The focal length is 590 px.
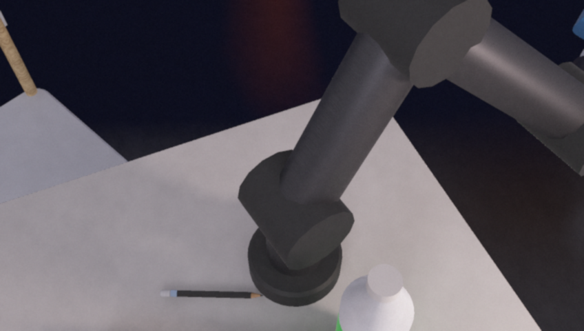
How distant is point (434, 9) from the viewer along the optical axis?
0.444 meters

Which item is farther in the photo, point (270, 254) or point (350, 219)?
point (270, 254)

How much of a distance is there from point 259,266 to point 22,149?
92.3cm

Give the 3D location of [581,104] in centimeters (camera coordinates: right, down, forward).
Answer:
(29.2, -6.1, 60.0)

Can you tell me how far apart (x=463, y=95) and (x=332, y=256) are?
1553 millimetres

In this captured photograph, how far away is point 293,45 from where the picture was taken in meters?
2.255

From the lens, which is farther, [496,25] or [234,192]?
[234,192]

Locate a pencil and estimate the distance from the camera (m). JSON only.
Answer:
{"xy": [209, 294], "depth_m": 0.701}

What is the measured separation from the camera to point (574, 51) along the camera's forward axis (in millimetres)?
2235

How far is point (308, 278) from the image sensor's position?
2.243 feet

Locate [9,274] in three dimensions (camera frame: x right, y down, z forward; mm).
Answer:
(-345, 133, 724)

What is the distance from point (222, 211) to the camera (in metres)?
0.777

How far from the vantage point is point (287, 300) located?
0.683m

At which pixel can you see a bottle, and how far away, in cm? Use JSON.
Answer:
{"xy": [376, 303], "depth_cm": 51.4}

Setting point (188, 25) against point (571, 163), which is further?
point (188, 25)

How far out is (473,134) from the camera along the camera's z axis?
2.002m

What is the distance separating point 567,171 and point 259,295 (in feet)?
5.014

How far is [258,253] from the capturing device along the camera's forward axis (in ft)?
2.304

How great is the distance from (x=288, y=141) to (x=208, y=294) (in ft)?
0.827
